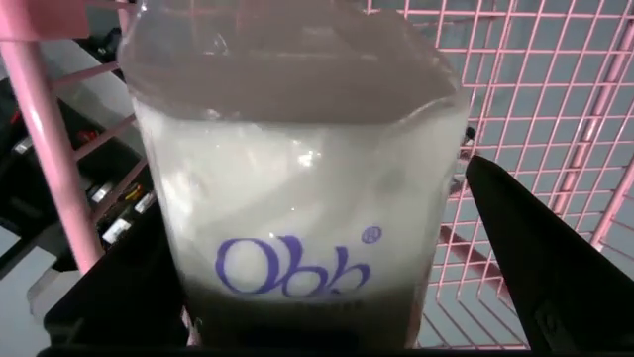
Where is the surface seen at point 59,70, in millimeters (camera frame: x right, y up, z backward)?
(-420, 179, -525)

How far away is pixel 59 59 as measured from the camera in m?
0.52

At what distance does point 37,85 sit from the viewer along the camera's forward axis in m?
0.10

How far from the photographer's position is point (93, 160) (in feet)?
1.94

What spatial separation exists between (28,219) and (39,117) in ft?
2.35

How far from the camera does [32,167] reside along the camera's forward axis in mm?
589

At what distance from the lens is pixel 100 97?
546 mm

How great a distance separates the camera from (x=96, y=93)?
0.54 metres

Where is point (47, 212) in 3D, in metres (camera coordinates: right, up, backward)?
(-0.521, -0.065, -0.621)

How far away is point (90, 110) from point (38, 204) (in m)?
0.23

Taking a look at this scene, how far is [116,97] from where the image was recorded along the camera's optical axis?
1.805ft

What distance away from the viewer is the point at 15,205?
60.2cm

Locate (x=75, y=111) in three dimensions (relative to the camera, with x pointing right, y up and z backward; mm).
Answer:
(-415, 118, -554)

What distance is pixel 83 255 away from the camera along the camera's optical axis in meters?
0.12
